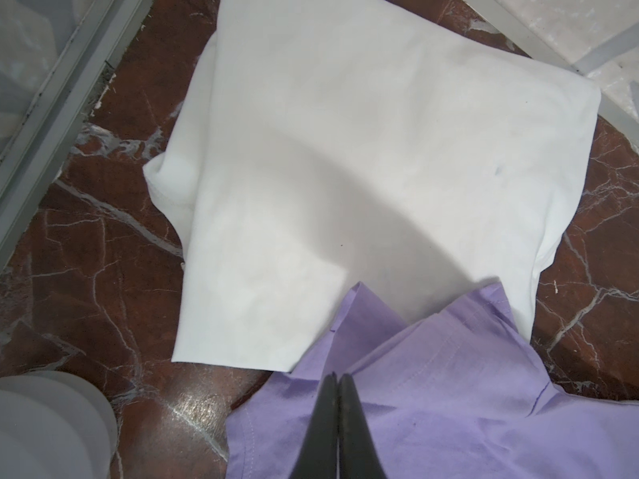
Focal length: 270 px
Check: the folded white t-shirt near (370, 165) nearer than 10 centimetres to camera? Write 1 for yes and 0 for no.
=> 0
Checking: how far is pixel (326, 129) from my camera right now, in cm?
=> 18.1
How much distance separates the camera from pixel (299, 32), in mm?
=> 176
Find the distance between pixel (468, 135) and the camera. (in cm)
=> 18.8
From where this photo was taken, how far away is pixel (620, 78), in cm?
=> 24.1
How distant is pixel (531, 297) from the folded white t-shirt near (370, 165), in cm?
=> 16.7
